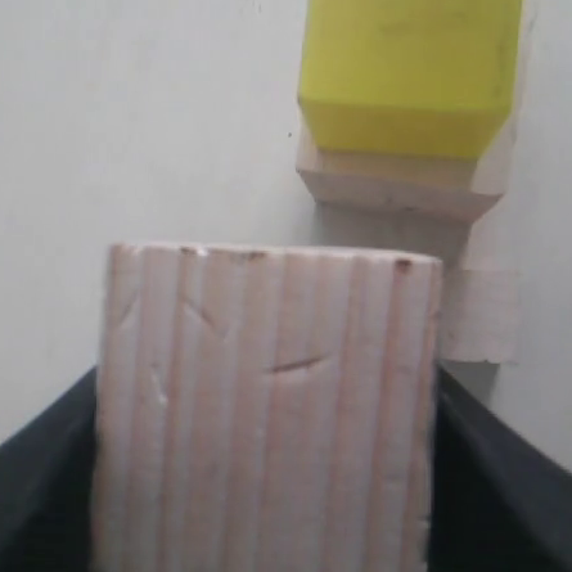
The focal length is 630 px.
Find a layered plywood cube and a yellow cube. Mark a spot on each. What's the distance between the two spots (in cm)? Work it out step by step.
Layered plywood cube: at (266, 378), depth ≈ 8.6 cm
Yellow cube: at (409, 48), depth ≈ 17.5 cm
Difference across the image ≈ 8.1 cm
Depth difference = 17.5 − 8.6 = 8.9 cm
Total distance = √(difference across the image² + depth difference²) = √(8.1² + 8.9²) = 12.0 cm
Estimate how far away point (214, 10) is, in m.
0.337
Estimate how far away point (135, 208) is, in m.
0.334
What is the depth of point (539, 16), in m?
0.308
